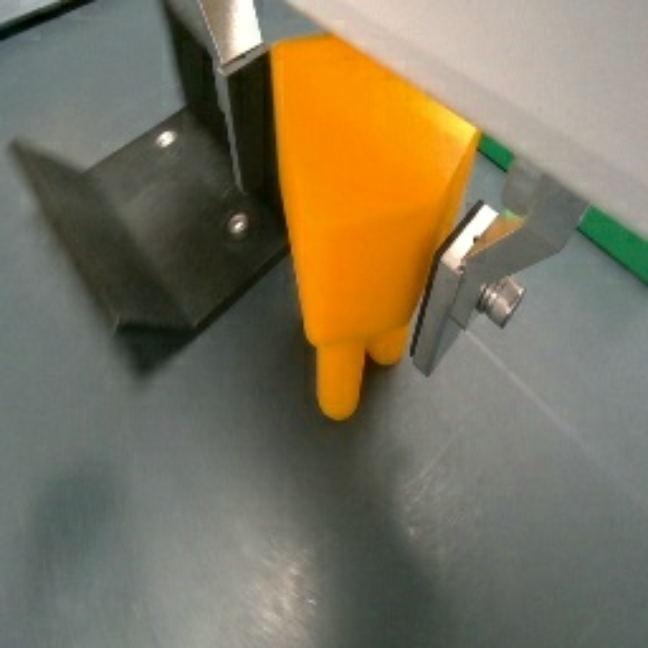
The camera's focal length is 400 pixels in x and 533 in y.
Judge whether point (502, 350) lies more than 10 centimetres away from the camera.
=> yes
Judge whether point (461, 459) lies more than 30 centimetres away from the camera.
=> no
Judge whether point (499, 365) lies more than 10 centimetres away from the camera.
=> yes
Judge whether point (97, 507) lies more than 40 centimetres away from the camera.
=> no
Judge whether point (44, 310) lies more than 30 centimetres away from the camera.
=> no
